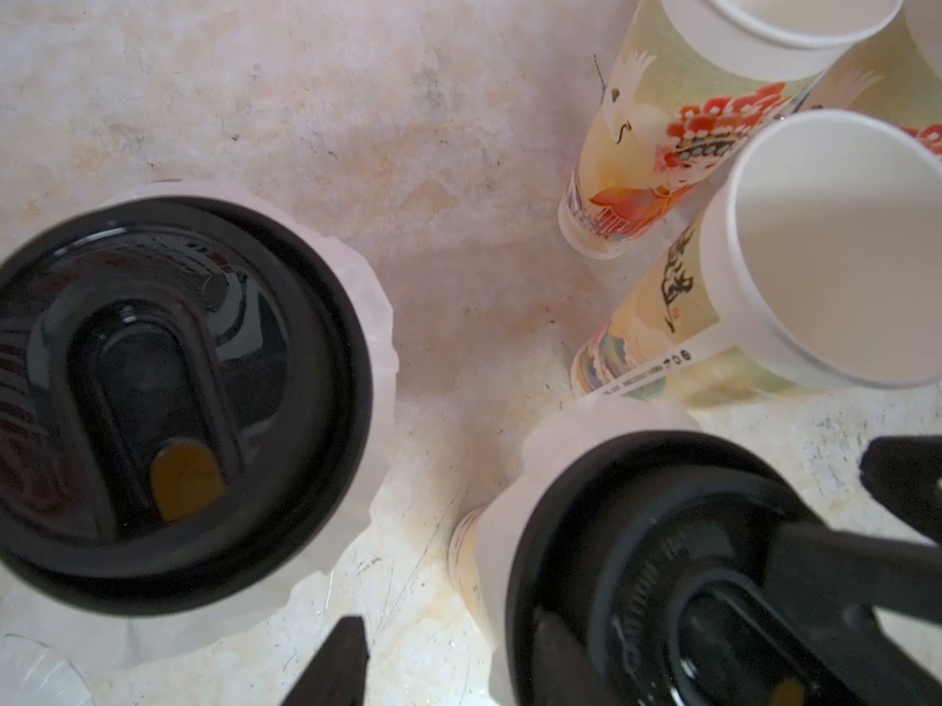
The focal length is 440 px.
[request] If the black lid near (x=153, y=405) and the cup were slid sideways until both sat on one line of sight from the camera, which would block the view of the other, the black lid or the cup?
(A) the black lid (B) the cup
[reply] A
[request] If the wrist camera were aimed at the black lid, which way should it pan to aim at the cup, right or left?
(A) right (B) left
[reply] A
[request] Consider two claims. First: the cup is farther from the lens than the black lid. Second: the black lid is farther from the lens than the cup. Which one is correct, the first claim or the second claim?
(A) the first claim (B) the second claim
[reply] A
[request] Suppose a fan blew on the black lid from the side that faces away from the centre of the picture. Which way would it get pushed, left or right?
(A) left (B) right
[reply] B
[request] If the cup were pushed farther away from the gripper in the camera view, which side of the gripper would it end up on, left or right?
(A) left (B) right
[reply] B
